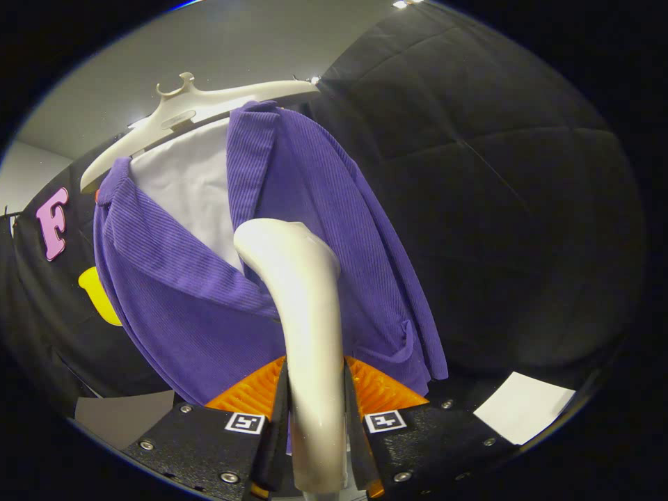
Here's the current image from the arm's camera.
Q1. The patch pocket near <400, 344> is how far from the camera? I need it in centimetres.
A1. 25.9

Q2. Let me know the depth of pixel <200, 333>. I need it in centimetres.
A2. 20.2

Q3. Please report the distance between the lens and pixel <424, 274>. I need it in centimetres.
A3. 78.9

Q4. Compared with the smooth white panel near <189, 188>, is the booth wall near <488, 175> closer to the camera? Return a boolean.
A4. false

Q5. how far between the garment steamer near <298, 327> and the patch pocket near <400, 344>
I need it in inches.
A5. 8.0

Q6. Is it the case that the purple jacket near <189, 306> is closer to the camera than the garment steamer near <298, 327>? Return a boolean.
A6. false

